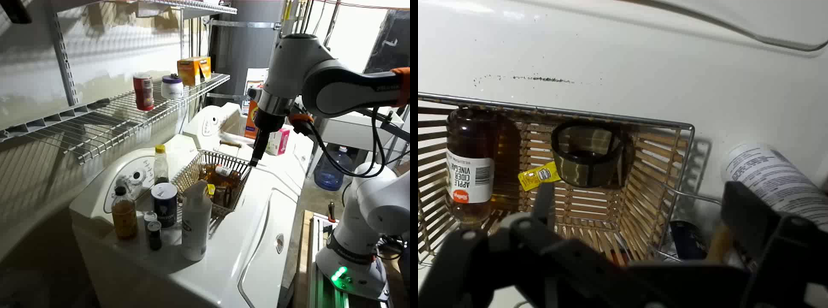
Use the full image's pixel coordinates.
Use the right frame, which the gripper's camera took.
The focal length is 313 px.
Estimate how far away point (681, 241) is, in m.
0.456
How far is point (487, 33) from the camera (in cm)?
38.1
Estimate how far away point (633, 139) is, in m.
0.455
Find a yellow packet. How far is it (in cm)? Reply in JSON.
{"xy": [538, 176], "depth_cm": 46.6}
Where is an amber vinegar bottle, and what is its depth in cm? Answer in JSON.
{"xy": [470, 179], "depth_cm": 41.6}
